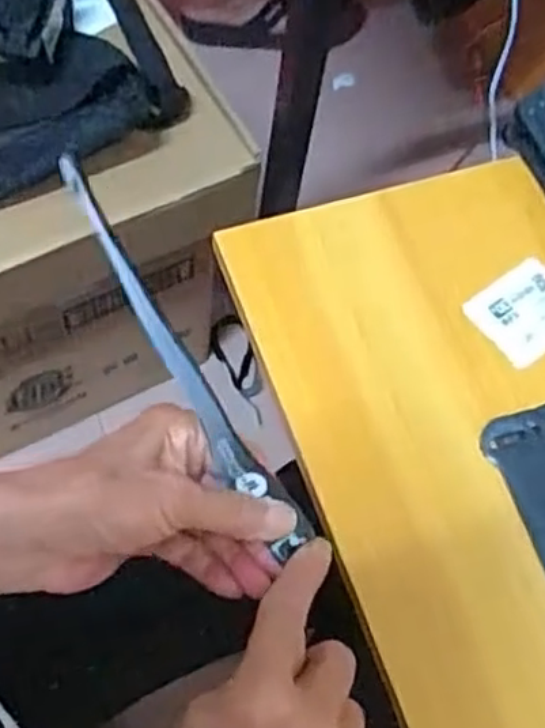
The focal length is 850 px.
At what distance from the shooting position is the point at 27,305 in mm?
700

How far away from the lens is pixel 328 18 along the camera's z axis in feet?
3.969

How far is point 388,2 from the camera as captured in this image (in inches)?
45.71

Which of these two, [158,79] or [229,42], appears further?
[229,42]

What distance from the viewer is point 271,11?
4.066 feet

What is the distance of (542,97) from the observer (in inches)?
20.87

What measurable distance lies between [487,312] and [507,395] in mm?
51

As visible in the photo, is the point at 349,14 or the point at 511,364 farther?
the point at 349,14

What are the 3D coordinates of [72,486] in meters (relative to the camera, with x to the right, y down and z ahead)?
(-0.075, 0.046, 0.314)

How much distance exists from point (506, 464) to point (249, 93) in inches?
41.47

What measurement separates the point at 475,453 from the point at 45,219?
38.1cm

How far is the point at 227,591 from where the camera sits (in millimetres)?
362

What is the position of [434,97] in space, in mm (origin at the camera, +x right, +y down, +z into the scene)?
(232, -381, 1263)

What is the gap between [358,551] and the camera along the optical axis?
42.8 centimetres

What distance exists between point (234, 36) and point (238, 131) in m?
0.646

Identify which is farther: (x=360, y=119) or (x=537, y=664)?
(x=360, y=119)

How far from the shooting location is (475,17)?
114.2 centimetres

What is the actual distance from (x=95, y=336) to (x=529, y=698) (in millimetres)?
559

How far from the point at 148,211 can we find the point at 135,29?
18.7cm

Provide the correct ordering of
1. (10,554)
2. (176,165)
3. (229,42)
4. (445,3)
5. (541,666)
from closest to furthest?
1. (10,554)
2. (541,666)
3. (176,165)
4. (445,3)
5. (229,42)

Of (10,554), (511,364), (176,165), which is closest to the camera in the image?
(10,554)

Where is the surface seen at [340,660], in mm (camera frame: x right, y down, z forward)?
(27, 117, 327)

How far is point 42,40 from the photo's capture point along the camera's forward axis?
27.06 inches
